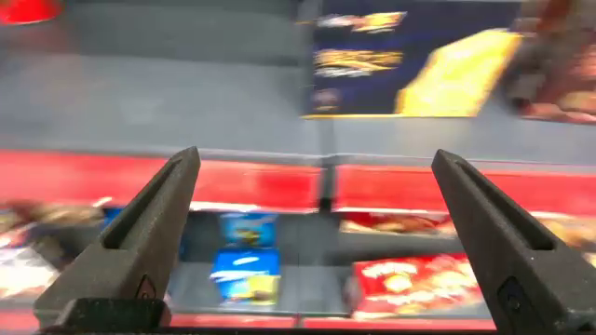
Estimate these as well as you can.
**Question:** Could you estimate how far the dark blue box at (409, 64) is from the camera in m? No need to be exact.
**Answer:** It's about 0.24 m away.

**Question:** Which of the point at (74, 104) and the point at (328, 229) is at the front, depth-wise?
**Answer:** The point at (74, 104).

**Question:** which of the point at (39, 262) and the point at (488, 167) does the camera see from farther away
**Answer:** The point at (39, 262) is further.

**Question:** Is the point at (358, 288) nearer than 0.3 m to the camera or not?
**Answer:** No

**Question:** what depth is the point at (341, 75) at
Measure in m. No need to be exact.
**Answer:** Maybe 0.24 m.

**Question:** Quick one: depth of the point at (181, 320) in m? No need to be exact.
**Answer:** The point at (181, 320) sits about 0.52 m away.

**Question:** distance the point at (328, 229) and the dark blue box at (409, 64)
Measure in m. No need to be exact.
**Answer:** Somewhere around 0.46 m.

